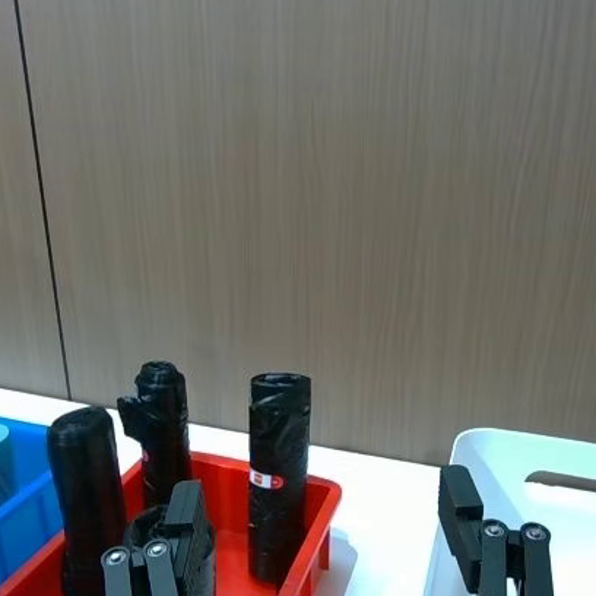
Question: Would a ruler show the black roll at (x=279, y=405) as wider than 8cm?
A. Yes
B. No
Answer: B

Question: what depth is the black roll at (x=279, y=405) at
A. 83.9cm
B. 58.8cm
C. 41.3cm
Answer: C

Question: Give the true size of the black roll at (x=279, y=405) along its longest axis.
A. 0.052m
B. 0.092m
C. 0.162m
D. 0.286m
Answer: C

